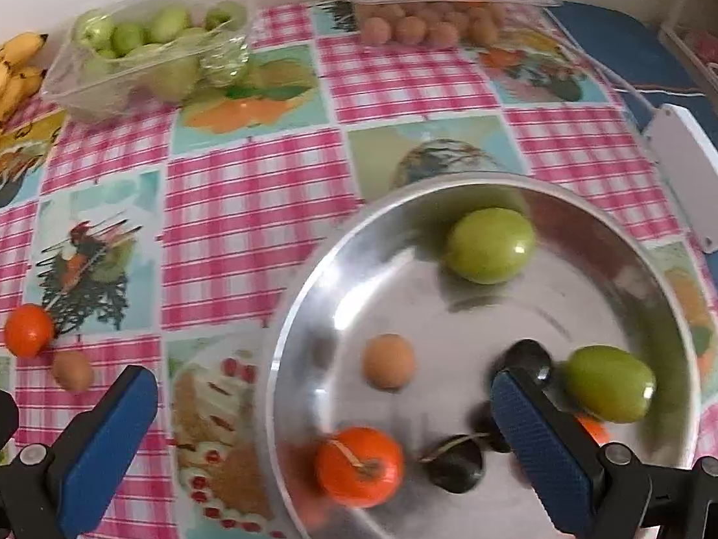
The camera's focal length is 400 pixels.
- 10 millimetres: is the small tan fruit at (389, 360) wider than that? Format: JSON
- {"value": true}
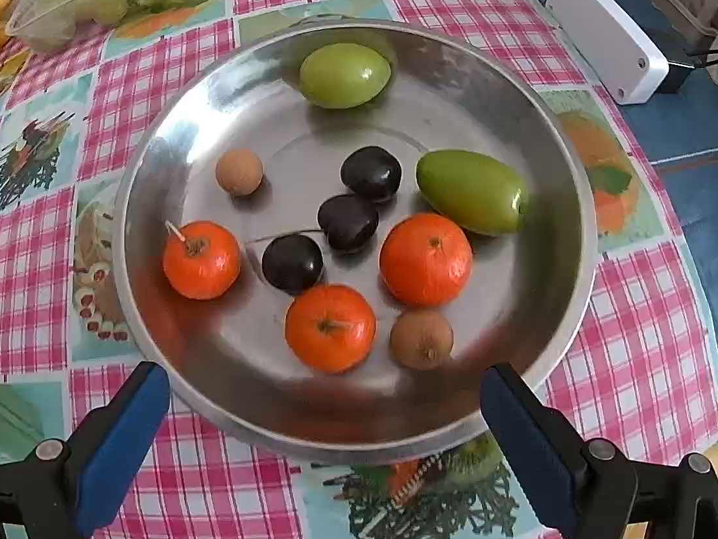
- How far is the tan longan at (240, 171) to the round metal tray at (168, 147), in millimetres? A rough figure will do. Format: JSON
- {"value_mm": 47}
